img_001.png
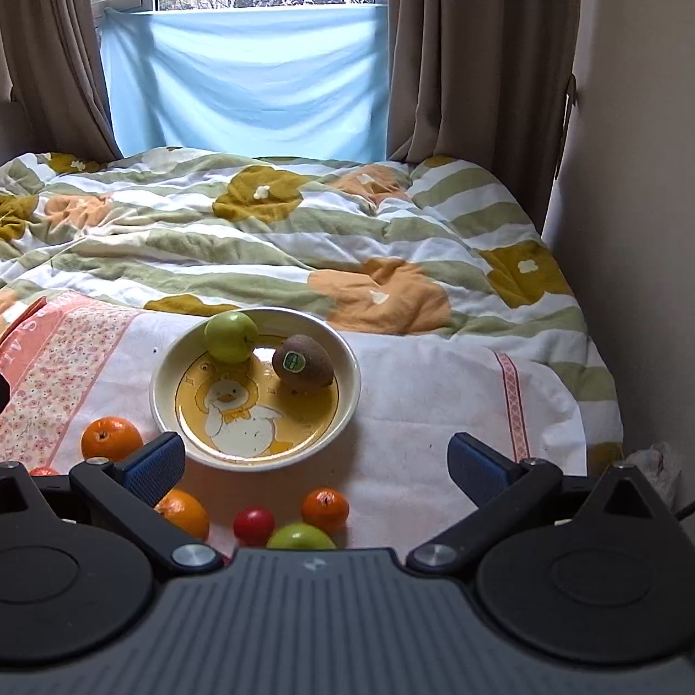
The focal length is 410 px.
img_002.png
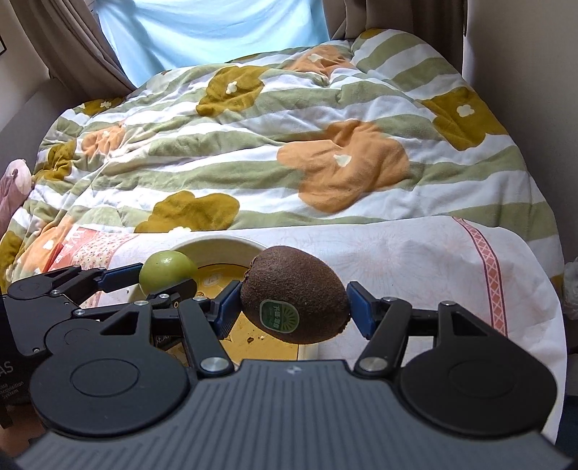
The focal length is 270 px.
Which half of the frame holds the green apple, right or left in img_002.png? left
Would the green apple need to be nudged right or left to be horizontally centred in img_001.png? right
